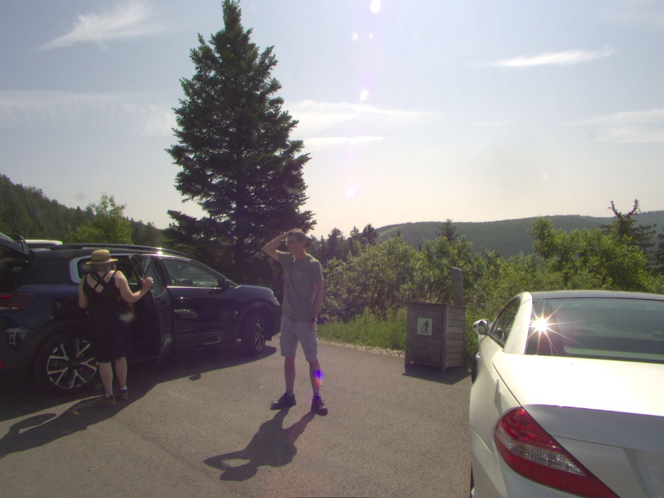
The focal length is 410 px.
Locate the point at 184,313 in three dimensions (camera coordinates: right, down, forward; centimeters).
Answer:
(-201, 84, 555)

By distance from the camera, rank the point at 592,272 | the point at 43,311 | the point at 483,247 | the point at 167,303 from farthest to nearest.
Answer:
the point at 483,247 → the point at 592,272 → the point at 167,303 → the point at 43,311

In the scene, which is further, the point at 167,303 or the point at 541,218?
the point at 541,218

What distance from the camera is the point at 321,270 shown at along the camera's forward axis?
4007mm

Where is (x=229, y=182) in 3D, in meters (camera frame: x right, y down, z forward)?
(-3.83, -2.40, 15.28)

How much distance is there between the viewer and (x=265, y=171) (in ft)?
50.2

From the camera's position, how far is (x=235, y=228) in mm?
15922

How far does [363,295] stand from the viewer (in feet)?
66.9

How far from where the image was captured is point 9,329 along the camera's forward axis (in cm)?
414

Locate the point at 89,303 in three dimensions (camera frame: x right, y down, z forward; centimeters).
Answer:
(-250, 55, 418)

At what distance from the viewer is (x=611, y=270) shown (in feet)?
47.8

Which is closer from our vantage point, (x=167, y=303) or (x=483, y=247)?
(x=167, y=303)

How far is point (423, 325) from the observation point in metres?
6.04

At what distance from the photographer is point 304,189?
17.5 meters

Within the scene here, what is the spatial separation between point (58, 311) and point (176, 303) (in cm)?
134

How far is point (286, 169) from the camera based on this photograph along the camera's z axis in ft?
50.9

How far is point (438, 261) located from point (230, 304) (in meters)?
15.9

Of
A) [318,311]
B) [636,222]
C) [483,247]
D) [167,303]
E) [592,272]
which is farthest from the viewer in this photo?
[636,222]

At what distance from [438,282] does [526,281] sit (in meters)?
7.42

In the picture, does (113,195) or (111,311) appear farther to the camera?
(113,195)

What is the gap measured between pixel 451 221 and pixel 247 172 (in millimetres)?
16716

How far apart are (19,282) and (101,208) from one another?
16578 mm

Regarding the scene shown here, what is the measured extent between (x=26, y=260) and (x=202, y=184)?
37.2 feet
